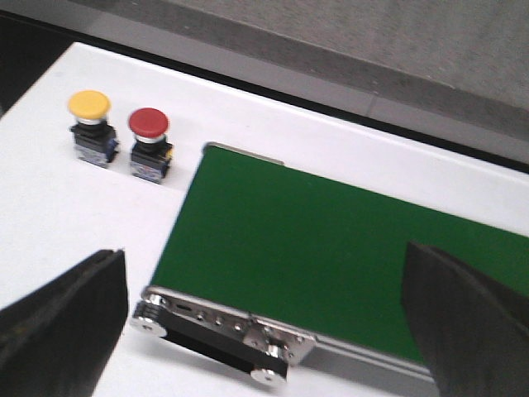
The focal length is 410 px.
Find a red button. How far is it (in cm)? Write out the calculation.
Pixel: (147, 121)
Endpoints: (129, 123), (168, 123)
Apparent size = 168 - 129 = 39 px
True size ~ 3.6 cm
Depth = focal length * true size / apparent size = 410 * 3.6 / 39 = 37.8 cm
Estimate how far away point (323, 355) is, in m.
0.36
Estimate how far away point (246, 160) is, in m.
0.39
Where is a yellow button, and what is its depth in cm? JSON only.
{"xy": [88, 103], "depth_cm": 39.5}
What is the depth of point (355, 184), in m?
0.49
